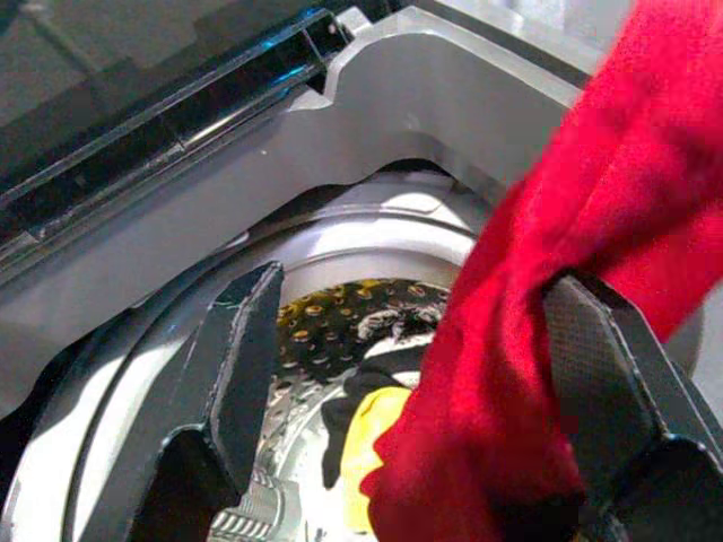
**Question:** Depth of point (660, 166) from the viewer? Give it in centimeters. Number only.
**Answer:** 8.1

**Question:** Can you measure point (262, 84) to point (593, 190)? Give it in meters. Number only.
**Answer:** 0.244

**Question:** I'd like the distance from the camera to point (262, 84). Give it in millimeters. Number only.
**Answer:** 284

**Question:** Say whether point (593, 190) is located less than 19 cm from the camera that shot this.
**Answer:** Yep.

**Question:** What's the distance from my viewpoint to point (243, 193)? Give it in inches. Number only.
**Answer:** 12.0

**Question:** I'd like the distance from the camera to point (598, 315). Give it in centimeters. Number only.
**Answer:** 8.0

